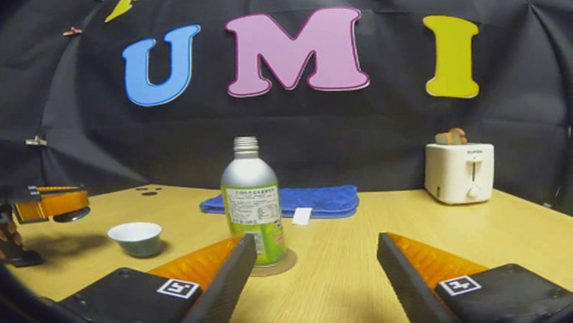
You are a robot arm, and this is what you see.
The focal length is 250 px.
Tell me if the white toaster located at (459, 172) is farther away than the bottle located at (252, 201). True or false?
True

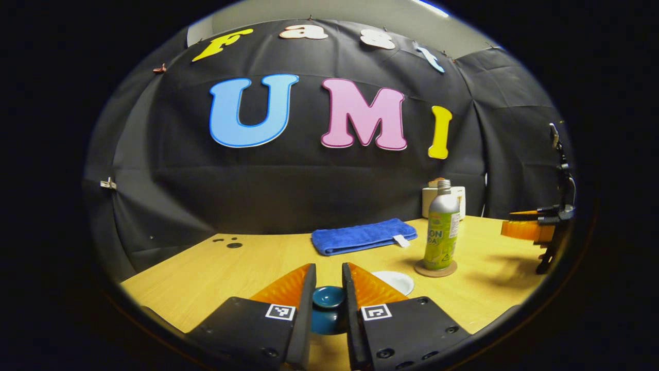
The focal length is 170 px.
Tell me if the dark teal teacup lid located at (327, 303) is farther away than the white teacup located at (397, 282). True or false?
False

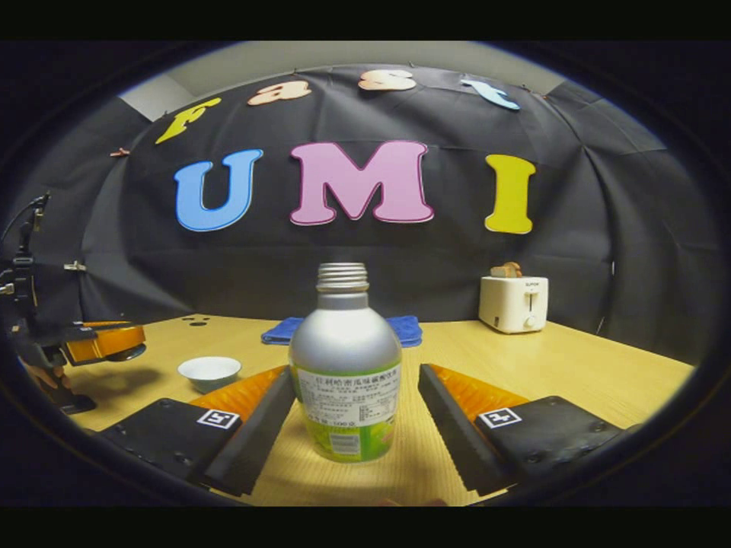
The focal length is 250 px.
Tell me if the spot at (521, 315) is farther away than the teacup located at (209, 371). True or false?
True

